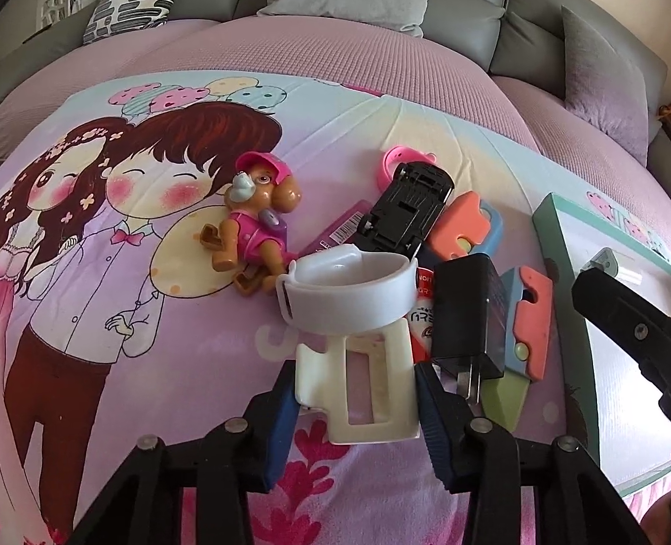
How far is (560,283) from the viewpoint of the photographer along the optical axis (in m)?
0.16

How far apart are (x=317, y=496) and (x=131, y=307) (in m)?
0.13

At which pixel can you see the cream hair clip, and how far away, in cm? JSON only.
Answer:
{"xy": [356, 386], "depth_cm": 11.2}

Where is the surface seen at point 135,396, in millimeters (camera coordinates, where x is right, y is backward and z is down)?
(-94, -110, 55)

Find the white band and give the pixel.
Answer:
(352, 293)

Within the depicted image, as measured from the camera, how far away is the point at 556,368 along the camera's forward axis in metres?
0.15

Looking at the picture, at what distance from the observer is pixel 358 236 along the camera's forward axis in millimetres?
158

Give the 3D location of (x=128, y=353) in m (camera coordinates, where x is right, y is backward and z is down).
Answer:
(-0.103, -0.120, 0.038)

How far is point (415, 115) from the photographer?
10.88 inches

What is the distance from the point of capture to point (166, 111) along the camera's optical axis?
22.3 centimetres

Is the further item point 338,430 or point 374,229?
point 374,229

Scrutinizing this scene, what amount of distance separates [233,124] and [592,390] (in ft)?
1.01

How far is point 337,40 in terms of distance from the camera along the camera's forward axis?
418 millimetres

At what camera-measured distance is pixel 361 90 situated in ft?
0.98

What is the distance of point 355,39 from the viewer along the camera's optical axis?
17.07 inches

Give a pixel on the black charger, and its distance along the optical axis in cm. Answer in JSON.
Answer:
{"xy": [470, 317], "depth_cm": 11.5}

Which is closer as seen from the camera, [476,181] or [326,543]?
[326,543]

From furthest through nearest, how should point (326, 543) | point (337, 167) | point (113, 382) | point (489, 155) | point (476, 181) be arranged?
1. point (489, 155)
2. point (476, 181)
3. point (337, 167)
4. point (113, 382)
5. point (326, 543)

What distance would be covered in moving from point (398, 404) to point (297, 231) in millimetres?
110
